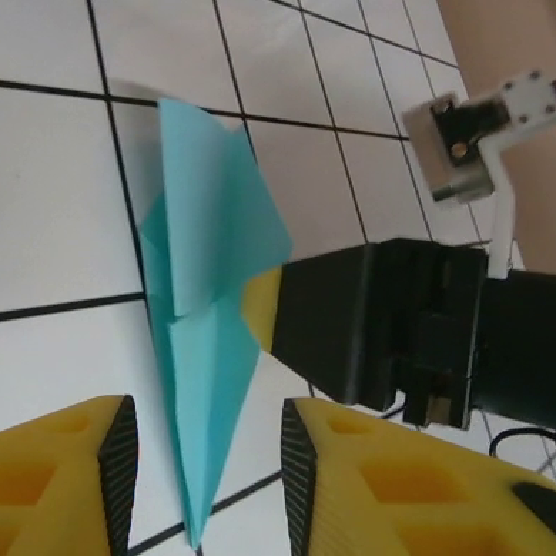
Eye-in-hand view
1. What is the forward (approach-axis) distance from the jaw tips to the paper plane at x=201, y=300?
16.4 cm
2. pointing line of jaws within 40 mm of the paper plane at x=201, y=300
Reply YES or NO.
NO
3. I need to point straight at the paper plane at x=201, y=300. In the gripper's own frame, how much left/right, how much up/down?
0.2 cm left, 8.9 cm down
